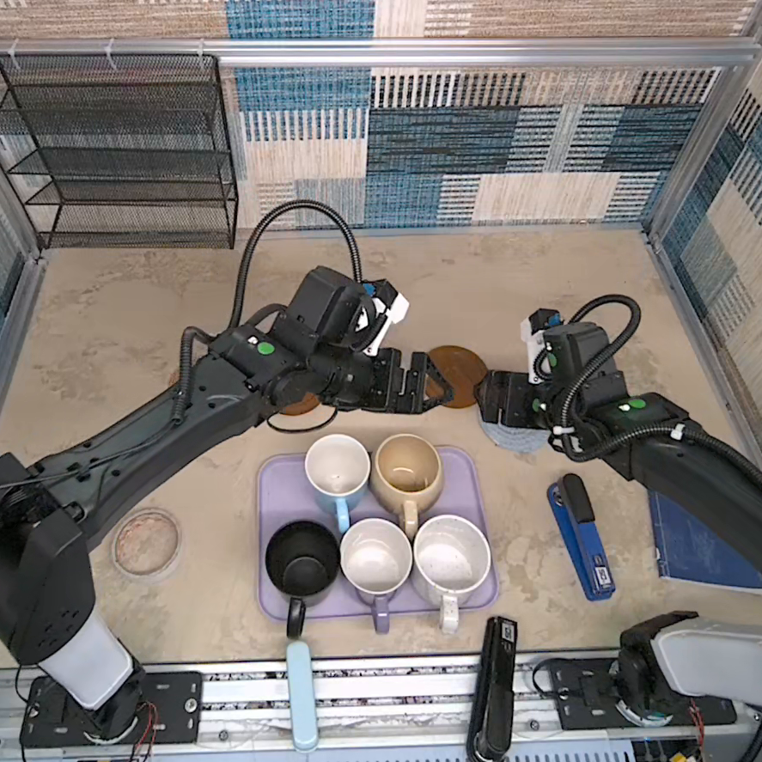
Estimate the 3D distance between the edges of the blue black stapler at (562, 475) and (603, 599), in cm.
15.2
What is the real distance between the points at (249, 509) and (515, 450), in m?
0.39
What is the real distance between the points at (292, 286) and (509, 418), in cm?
49.6
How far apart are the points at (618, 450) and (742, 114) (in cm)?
69.5
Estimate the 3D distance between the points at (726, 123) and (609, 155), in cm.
17.8
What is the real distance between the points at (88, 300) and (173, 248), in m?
0.18
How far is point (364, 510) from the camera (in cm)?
89.1
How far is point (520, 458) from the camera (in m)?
0.94
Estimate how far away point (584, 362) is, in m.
0.67
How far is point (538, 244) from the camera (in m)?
1.21
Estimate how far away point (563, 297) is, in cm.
113.5
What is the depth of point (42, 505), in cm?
46.2
